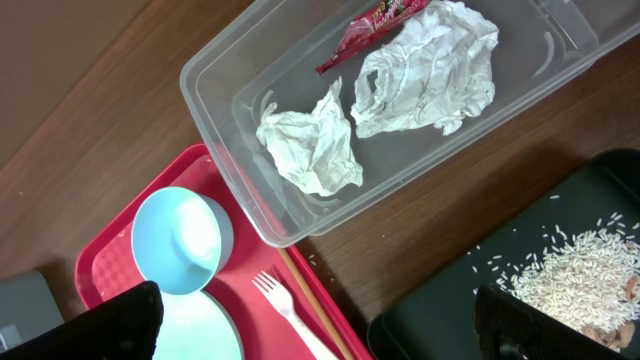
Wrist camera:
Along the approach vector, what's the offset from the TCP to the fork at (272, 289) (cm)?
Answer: 20.4 centimeters
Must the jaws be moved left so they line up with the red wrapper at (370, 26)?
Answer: no
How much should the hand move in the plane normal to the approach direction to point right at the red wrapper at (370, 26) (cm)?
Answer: 5.1 centimeters to the right and 7.6 centimeters up
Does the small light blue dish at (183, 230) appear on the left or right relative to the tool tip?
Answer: left
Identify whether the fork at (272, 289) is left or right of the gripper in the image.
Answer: left
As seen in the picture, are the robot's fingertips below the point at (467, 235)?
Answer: yes
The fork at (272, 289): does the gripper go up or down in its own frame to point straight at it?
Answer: down
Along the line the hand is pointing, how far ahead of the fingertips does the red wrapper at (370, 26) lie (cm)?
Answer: 28.0 centimeters
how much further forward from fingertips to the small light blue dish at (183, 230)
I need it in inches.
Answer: 10.4 inches
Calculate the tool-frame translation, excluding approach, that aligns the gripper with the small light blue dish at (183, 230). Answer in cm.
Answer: 16.6 centimeters to the left and 15.2 centimeters down
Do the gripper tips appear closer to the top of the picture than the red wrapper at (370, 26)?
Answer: no
